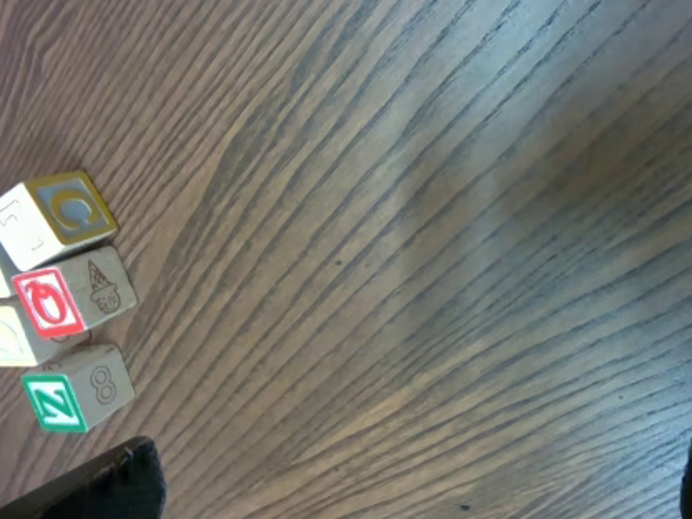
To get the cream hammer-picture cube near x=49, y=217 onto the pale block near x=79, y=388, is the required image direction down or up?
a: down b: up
a
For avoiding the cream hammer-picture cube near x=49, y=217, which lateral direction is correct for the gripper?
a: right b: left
a
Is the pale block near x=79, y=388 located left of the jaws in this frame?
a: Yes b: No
a
